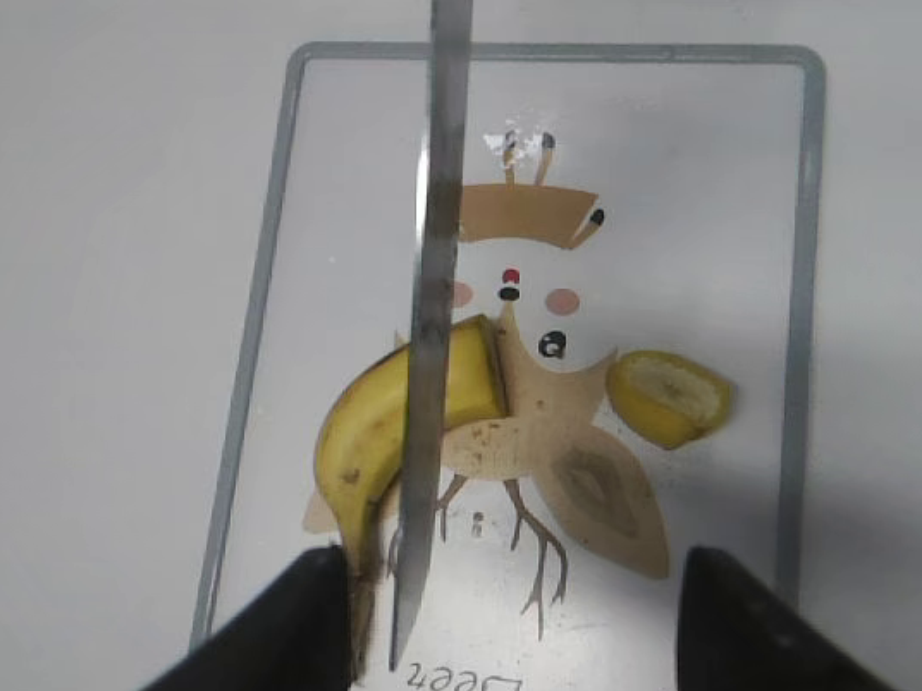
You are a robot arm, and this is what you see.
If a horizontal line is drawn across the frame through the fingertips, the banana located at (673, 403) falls above it.
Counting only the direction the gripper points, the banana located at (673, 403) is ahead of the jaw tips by 17 cm.
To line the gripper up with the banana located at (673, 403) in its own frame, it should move 6 cm right and 4 cm down.
